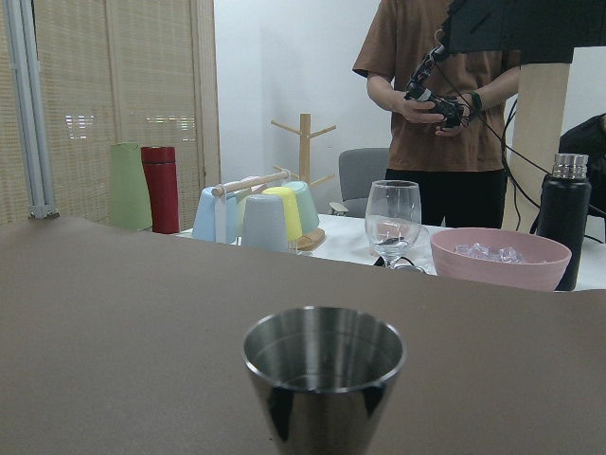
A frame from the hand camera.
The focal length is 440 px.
true distance the spot at (123, 373) to the spot at (338, 337) (centimetres)	22.9
depth excess of the spot at (434, 128) over the spot at (123, 373) (centimetres)	103.3
camera depth of the spot at (126, 398) (centimetres)	28.7
which farther the spot at (80, 159) vs the spot at (338, 337)	spot at (80, 159)
distance from camera to the spot at (537, 54) (centimetres)	94.0
the spot at (258, 115) distance from lens (centimetres)	271.6
